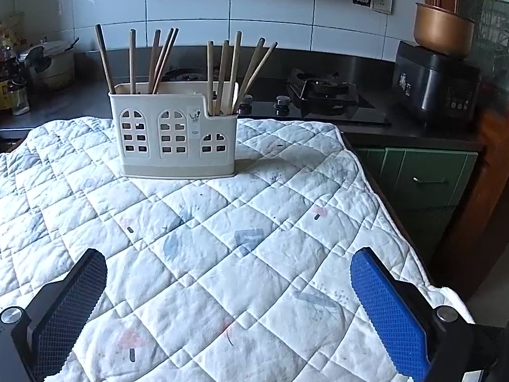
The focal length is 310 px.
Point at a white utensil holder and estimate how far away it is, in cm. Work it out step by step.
Pixel: (167, 136)
Edges: (116, 131), (236, 129)
Size in the image = √((236 − 116)² + (131 − 129)²) = 120 px
Real size ≈ 19.1 cm
Distance = focal length × real size / size in the image = 310 × 19.1 / 120 = 49.3 cm
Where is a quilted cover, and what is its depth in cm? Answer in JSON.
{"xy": [228, 349], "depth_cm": 25.1}
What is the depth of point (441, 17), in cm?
69.4
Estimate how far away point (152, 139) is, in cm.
46.9
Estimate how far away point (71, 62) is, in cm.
106.7
